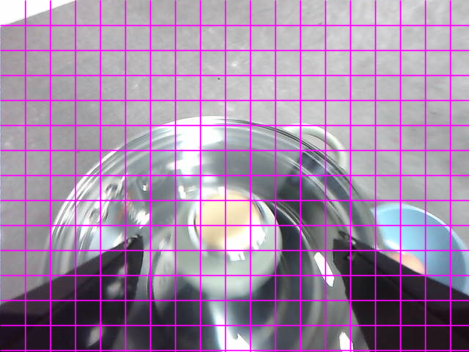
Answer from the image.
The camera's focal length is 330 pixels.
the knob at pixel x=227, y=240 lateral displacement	Left 0.3 in.
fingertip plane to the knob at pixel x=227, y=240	1.9 in.
